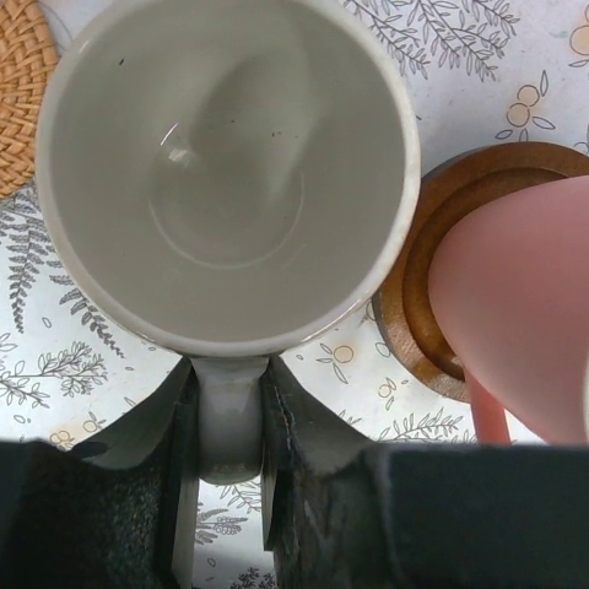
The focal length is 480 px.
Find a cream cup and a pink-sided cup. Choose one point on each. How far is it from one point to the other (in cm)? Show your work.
Cream cup: pixel (227, 172), depth ~ 14.7 cm
Pink-sided cup: pixel (536, 295), depth ~ 11.3 cm
Gap in the image plane ~ 8.3 cm
Depth gap = 14.7 - 11.3 = 3.4 cm
Straight-line distance = sqrt(gap in the image plane**2 + depth gap**2) = sqrt(8.3**2 + 3.4**2) = 9.0 cm
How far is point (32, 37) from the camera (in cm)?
17.0
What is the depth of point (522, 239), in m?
0.129
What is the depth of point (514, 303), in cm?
12.2
